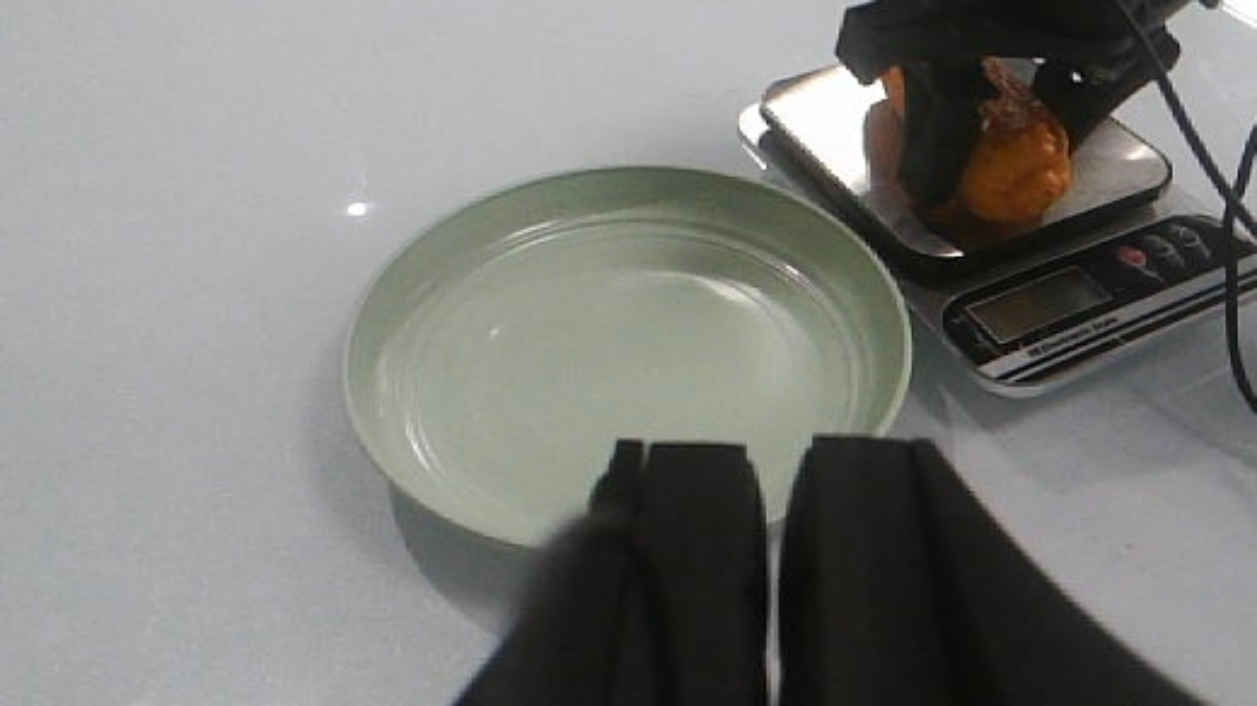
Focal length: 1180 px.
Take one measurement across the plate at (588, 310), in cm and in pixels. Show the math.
Real span ≈ 19.3 cm
Edges: (346, 380), (904, 319)
Apparent span = sqrt((904 - 346)^2 + (380 - 319)^2) = 561 px
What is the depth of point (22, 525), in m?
0.381
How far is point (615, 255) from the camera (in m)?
0.482
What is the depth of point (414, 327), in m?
0.436
